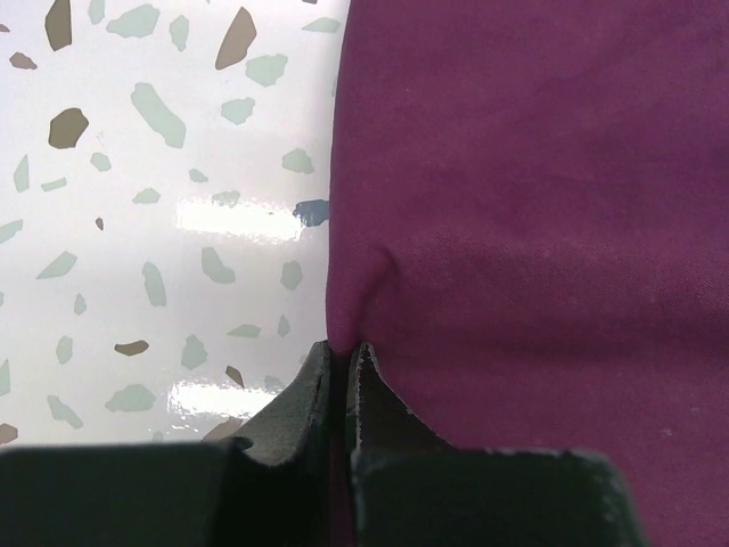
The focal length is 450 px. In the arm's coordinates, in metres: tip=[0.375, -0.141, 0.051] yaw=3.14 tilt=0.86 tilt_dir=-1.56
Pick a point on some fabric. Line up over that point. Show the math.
Fabric: pixel (530, 227)
Going straight down, the gripper lands at: (352, 338)
Gap right in the image ≈ 0.070 m
Gap up in the image ≈ 0.044 m
Image right, in the arm's axes = (cos(yaw), sin(yaw)) = (cos(3.14), sin(3.14)) = (-1.000, 0.002)
Image up, in the arm's axes = (-sin(yaw), cos(yaw)) = (-0.002, -1.000)
Move = gap right × image right + gap up × image up = 0.070 × (-1.000, 0.002) + 0.044 × (-0.002, -1.000) = (-0.070, -0.044) m
Target = tip + move = (0.375, -0.141) + (-0.070, -0.044) = (0.305, -0.185) m
Distance to move = √((-0.070)² + (-0.044)²) = 0.083 m
Already lined up (within 0.02 m)? 0.083 ≥ 0.02, so no
